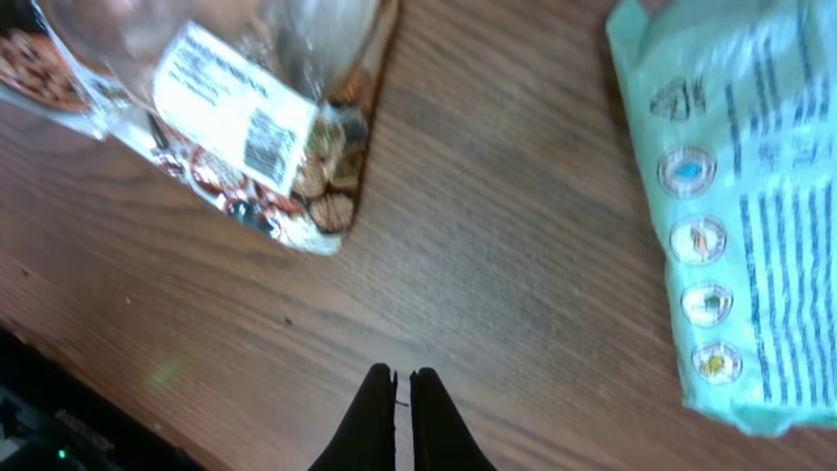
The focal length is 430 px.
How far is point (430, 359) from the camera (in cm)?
18.5
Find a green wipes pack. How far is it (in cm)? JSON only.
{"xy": [727, 63], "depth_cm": 9.6}
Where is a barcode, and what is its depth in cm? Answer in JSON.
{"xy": [271, 139], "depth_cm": 13.2}
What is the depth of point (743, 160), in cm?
9.9
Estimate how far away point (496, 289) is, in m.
0.16
